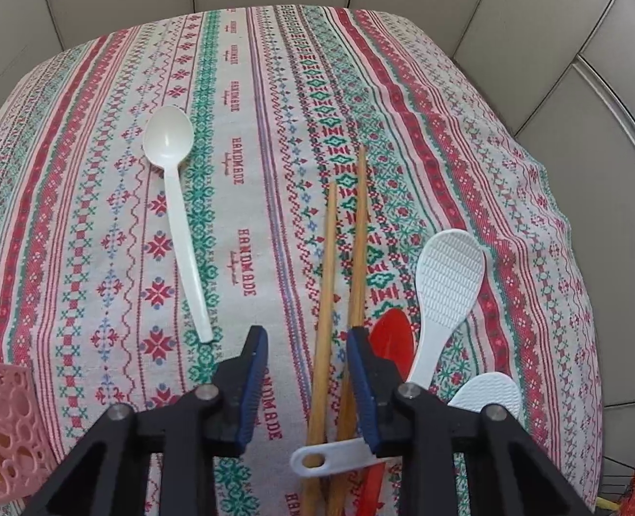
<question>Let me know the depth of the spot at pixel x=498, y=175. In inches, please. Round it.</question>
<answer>8 inches.</answer>
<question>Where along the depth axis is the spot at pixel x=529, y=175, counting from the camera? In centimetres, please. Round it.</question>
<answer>20 centimetres.</answer>
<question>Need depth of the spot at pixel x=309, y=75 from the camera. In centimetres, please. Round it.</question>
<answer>23 centimetres.</answer>
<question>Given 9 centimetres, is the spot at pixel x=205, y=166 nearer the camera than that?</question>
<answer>Nope.</answer>
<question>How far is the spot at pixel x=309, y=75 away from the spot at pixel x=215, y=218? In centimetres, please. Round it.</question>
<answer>16 centimetres.</answer>
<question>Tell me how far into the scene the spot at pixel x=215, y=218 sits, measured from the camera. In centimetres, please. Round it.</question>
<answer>16 centimetres.</answer>
